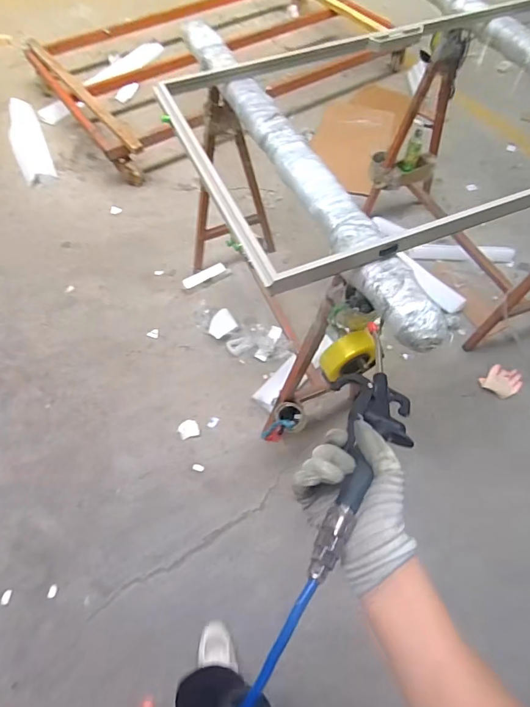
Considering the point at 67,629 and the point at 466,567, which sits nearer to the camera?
the point at 67,629

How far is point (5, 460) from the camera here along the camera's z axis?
1.467 metres

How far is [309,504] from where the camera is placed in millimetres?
409

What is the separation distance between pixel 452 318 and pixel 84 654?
66.30 inches

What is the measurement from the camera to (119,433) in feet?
5.064

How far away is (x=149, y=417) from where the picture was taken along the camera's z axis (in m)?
1.565

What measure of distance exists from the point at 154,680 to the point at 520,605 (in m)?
1.076

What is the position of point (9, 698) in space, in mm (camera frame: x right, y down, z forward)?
(-670, 903, 1142)

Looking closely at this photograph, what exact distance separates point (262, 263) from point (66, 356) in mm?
1243

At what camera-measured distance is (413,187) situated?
1.979 m

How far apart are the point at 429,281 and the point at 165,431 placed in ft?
3.903

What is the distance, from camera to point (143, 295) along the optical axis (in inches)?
74.00

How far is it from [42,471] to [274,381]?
0.844 metres

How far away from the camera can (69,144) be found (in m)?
2.496

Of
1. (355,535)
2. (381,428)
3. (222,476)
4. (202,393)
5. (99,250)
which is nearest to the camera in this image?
(355,535)

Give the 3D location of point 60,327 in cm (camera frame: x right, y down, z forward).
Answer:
(-84.1, -10.7, 179.5)

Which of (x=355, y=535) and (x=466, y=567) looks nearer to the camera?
(x=355, y=535)

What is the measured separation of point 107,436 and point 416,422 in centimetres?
116.9

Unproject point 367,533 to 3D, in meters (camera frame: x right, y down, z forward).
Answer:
(0.086, 0.151, 0.365)

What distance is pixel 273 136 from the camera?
1018mm

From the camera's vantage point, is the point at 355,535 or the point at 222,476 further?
the point at 222,476

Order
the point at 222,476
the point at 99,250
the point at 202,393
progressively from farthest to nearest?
1. the point at 99,250
2. the point at 202,393
3. the point at 222,476

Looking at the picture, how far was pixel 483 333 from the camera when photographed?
1.619 meters
